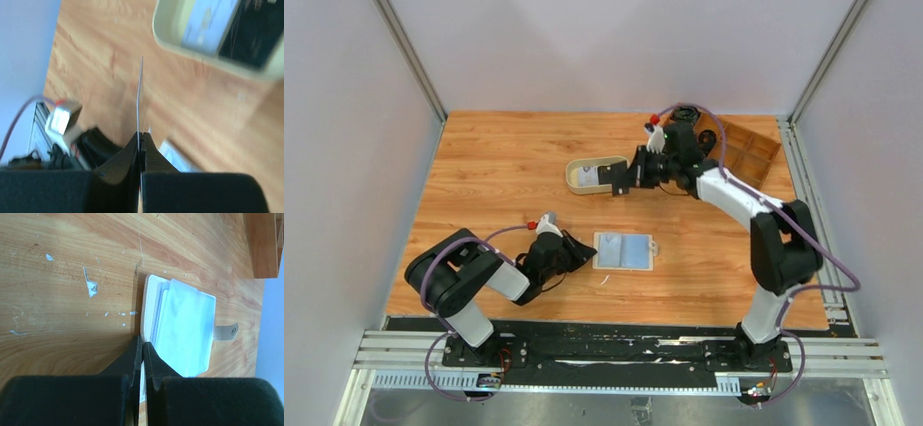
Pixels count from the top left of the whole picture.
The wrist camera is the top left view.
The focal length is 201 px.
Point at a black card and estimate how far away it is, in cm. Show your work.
Position in the image: (258, 32)
Edges: (234, 17), (280, 36)
Size in pixels = √((280 − 234)² + (36 − 17)²) = 50 px
True size ≈ 5.5 cm
Depth = focal length × true size / size in pixels = 201 × 5.5 / 50 = 22.1 cm
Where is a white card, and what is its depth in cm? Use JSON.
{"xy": [210, 23], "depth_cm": 24.9}
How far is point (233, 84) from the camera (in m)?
0.242
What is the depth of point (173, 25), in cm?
28.6
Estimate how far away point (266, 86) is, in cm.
21.7
